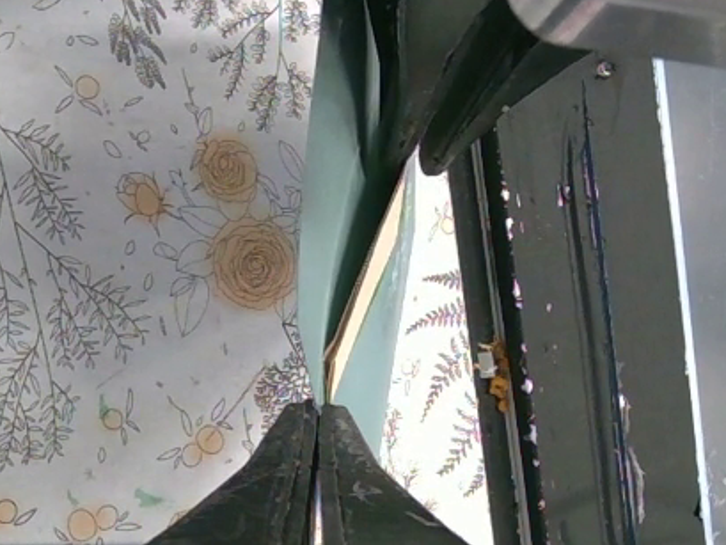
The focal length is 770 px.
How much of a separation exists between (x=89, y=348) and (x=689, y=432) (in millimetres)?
349

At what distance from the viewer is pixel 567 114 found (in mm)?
422

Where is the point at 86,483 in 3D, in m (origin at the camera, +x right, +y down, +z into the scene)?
(-0.110, 0.084, 0.292)

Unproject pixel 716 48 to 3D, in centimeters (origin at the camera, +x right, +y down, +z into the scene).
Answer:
(3.7, -2.3, 8.3)

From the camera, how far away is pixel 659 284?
0.449 m

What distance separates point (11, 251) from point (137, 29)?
0.340ft

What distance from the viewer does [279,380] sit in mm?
335

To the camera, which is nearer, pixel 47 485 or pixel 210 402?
pixel 47 485

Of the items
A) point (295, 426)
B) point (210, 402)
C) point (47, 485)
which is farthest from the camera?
point (210, 402)

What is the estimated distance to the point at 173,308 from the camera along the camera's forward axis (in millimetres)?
314

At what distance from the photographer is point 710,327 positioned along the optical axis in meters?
0.470

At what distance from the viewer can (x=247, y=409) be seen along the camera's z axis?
0.327 m

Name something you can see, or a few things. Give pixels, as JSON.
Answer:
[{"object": "envelope", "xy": [341, 192]}]

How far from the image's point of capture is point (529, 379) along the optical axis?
1.324 feet

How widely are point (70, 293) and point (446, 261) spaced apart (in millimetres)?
179

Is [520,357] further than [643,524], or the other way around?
[643,524]

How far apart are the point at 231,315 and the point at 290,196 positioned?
6.0 centimetres

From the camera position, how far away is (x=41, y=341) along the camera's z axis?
11.32 inches
